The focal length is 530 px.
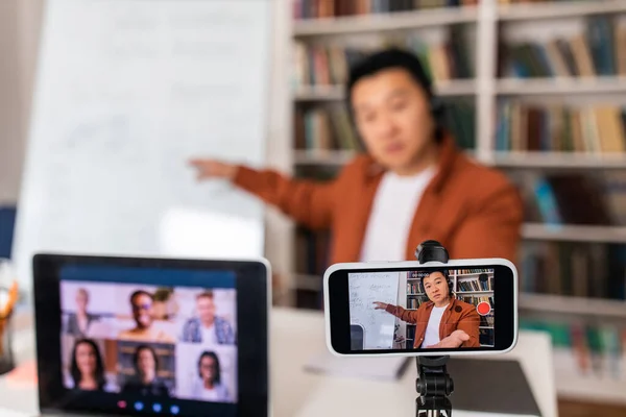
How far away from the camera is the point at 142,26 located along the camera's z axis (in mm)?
1547

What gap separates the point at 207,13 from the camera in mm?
1516

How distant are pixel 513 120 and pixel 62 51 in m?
1.92

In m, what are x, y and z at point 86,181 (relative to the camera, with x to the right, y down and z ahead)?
(-0.66, -0.08, 1.54)

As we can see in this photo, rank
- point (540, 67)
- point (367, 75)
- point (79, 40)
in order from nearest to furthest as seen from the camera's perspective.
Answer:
point (367, 75)
point (79, 40)
point (540, 67)

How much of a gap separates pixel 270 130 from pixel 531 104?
4.46 feet

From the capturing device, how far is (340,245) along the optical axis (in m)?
1.51

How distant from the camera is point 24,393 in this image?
0.90 metres

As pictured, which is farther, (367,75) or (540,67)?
(540,67)

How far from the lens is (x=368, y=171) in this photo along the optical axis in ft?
5.21

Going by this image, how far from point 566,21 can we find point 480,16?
1.53ft

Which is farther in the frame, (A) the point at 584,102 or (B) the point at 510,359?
(A) the point at 584,102

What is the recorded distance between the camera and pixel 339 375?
3.11 feet

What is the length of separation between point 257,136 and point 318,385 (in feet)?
2.56

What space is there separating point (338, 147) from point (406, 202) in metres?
1.45

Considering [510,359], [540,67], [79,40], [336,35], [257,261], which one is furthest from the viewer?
[336,35]

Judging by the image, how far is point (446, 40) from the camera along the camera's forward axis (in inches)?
107

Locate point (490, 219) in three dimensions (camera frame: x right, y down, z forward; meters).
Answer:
(0.41, 0.03, 1.23)

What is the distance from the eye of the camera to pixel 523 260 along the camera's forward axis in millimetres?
2582

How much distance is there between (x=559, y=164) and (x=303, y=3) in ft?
5.02

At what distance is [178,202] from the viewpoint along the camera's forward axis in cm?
150

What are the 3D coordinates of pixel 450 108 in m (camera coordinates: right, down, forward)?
(0.66, -0.48, 2.55)

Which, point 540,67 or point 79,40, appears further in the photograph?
point 540,67
